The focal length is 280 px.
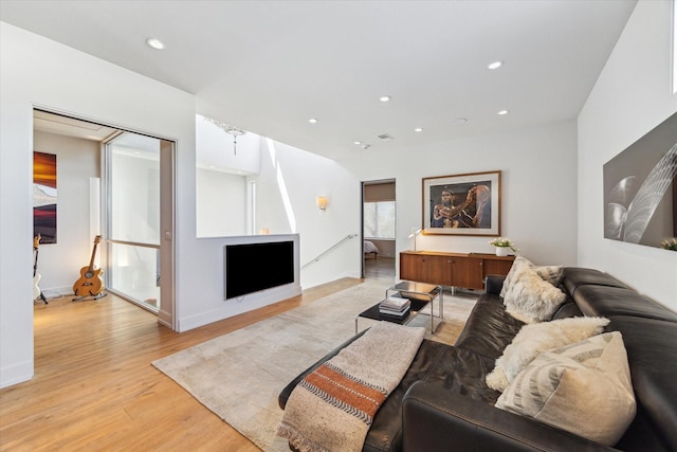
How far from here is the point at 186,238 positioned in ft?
10.7

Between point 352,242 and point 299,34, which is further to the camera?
point 352,242

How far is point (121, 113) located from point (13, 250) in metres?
1.47

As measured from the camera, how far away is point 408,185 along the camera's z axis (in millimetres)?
5570

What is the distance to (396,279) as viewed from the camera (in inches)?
225

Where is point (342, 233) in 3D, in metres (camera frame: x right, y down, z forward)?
(0.09, 0.17, 6.42)

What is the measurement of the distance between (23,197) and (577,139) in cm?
635

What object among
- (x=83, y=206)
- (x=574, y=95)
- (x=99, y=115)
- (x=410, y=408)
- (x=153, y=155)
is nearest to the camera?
(x=410, y=408)

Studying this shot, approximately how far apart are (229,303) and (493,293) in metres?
3.24

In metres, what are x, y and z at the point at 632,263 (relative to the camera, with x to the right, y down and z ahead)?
(2.16, 0.27, 2.04)

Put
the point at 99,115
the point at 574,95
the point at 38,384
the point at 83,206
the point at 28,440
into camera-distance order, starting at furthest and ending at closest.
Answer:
the point at 83,206 > the point at 574,95 > the point at 99,115 > the point at 38,384 > the point at 28,440

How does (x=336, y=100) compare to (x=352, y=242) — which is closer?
(x=336, y=100)

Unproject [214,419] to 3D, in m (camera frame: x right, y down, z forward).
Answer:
(-0.79, 1.23, 1.76)

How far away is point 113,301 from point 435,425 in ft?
16.7

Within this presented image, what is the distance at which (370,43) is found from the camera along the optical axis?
2367mm

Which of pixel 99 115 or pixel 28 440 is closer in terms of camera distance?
pixel 28 440

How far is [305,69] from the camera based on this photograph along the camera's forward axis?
277 cm

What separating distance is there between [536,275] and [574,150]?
2.74 metres

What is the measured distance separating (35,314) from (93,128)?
2.78m

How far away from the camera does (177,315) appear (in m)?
3.15

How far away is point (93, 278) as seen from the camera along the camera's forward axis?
4.41 m

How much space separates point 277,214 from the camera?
7.48 meters

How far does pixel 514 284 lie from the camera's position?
2.59 metres
